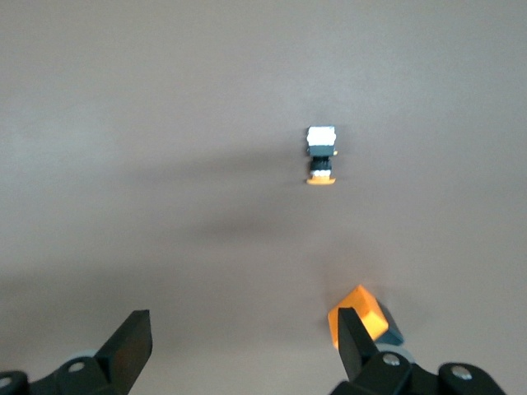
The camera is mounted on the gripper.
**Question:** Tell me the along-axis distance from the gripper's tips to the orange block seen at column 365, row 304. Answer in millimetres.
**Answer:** ~266 mm.

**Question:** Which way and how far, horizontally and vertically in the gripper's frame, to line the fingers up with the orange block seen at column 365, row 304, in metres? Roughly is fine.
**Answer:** Right 0.15 m, then down 0.12 m.

